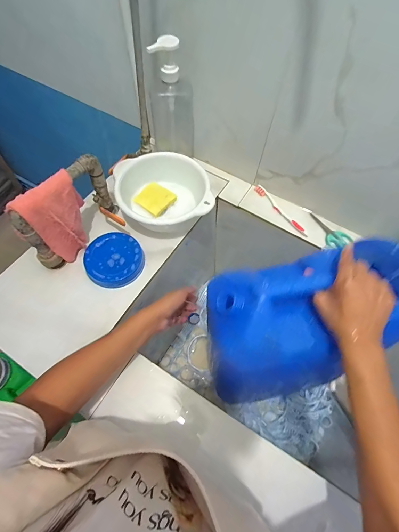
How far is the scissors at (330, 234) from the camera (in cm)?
64.4
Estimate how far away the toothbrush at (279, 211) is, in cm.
66.7
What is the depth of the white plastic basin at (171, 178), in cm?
62.9
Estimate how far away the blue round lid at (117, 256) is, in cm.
57.8
